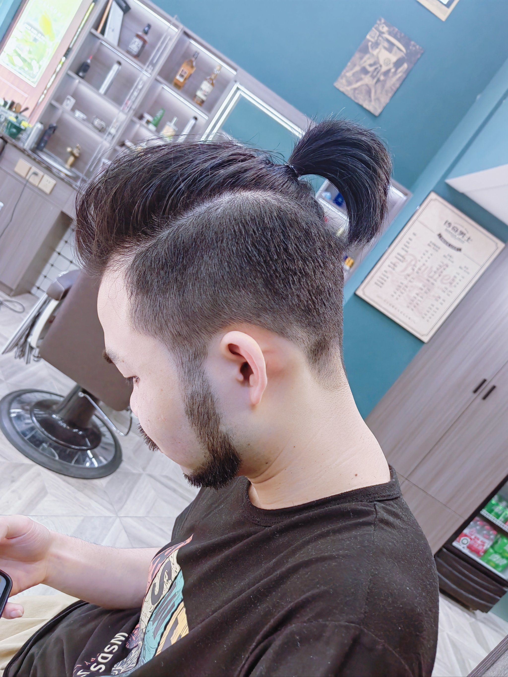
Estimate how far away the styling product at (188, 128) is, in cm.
359.4
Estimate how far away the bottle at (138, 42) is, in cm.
352.5
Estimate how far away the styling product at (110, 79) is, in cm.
358.5
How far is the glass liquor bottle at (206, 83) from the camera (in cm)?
352.8
